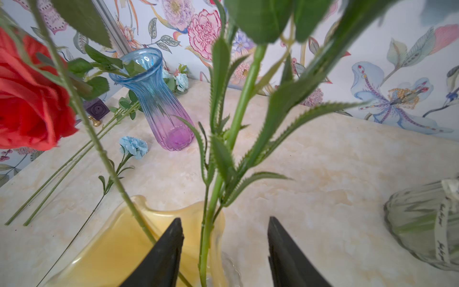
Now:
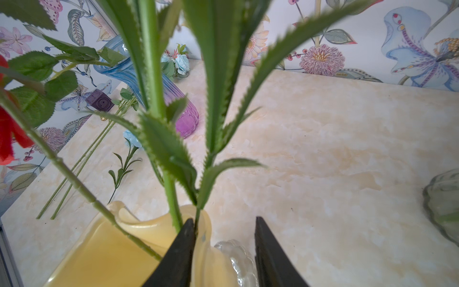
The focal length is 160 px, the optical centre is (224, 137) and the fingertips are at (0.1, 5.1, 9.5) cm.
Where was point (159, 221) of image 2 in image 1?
[180, 212]
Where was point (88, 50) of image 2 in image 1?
[117, 61]
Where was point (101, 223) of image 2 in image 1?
[123, 212]
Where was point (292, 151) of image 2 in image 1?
[279, 168]
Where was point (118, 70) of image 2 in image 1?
[132, 81]
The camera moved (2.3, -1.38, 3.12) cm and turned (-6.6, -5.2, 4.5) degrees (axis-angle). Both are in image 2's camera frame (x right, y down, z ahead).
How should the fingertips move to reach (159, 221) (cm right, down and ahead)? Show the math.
Match in image 1: (180, 212)
Lens distortion: small
Without the rotation = (180, 212) rotated by (6.6, 5.2, -4.5) degrees = (202, 192)
Shift in x = 202 − 159 = 43 px
Pixels from centre = 202 − 224 = -22 px
Depth = (focal length × move right − pixels from centre × move ahead) ÷ shift = (160 × 2.3 − (-22) × 3.12) ÷ 43 = (368 − (-68.64)) ÷ 43 = 436.64 ÷ 43 = 10.2 cm
Right of the camera ≈ -4.1 cm
Down from the camera ≈ 5.0 cm
From the fingertips = (right, down, depth) − fingertips = (-4.1, 5.0, 10.2) − (0.1, 5.1, 9.5) = (-4.2, -0.1, 0.7) cm
Between the fingers? maybe
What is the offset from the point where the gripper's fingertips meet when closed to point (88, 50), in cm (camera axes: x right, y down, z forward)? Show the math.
Match in image 1: (117, 61)
Lens distortion: small
Without the rotation = (117, 61) rotated by (6.6, 5.2, -4.5) degrees = (125, 51)
Shift in x = 125 − 88 = 37 px
Pixels from centre = 125 − 224 = -99 px
Depth = (focal length × move right − pixels from centre × move ahead) ÷ shift = (160 × 2.3 − (-99) × 3.12) ÷ 37 = (368 − (-308.88)) ÷ 37 = 676.88 ÷ 37 = 18.3 cm
Right of the camera ≈ -15.6 cm
Down from the camera ≈ -9.3 cm
From the fingertips = (right, down, depth) − fingertips = (-15.6, -9.3, 18.3) − (0.1, 5.1, 9.5) = (-15.7, -14.4, 8.8) cm
Between the fingers? no
